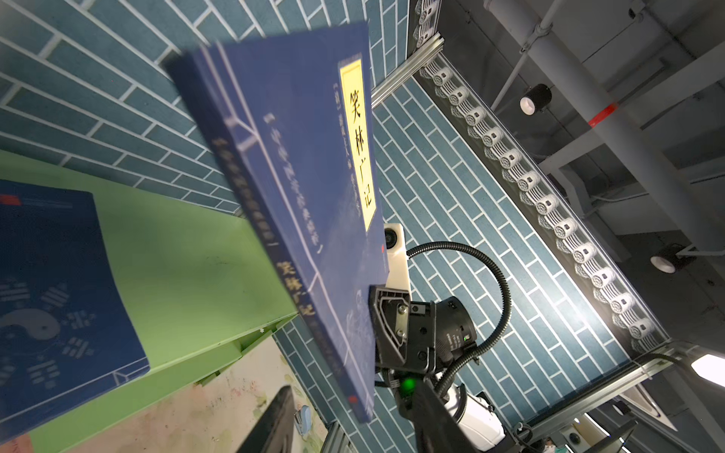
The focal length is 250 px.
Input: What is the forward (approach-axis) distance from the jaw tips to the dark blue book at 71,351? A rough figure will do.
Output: 0.05 m
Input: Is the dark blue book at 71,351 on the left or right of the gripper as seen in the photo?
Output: left
